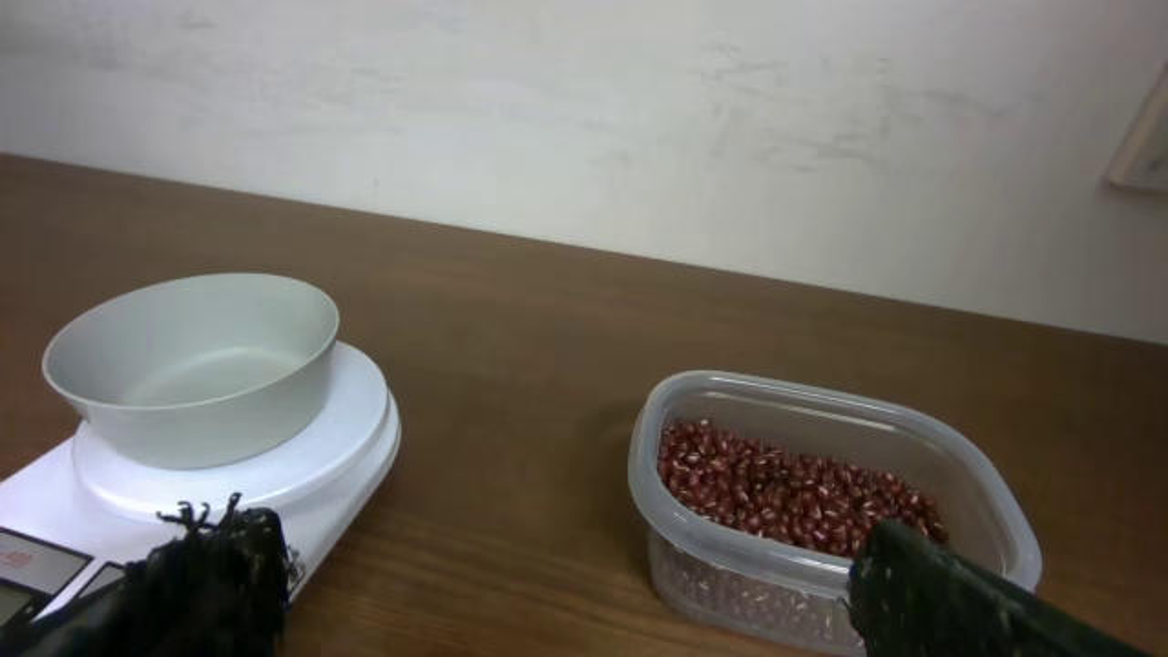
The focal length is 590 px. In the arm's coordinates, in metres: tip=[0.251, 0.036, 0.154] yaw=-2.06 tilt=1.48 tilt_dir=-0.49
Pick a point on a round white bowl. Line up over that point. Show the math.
Round white bowl: at (192, 365)
Going straight down, the gripper lands: below the picture
Gap right in the picture ≈ -0.206 m
Gap up in the picture ≈ 0.203 m
Picture right, in the arm's axes = (cos(yaw), sin(yaw)) = (cos(-2.06), sin(-2.06)) = (-0.470, -0.883)
Picture up, in the arm's axes = (-sin(yaw), cos(yaw)) = (0.883, -0.470)
Move = gap right × picture right + gap up × picture up = -0.206 × (-0.470, -0.883) + 0.203 × (0.883, -0.470) = (0.276, 0.086) m
Target = tip + move = (0.251, 0.036) + (0.276, 0.086) = (0.527, 0.122) m
Length of the move = √(0.276² + 0.086²) = 0.289 m
Lined up before the move (within 0.02 m)? 0.289 ≥ 0.02, so no
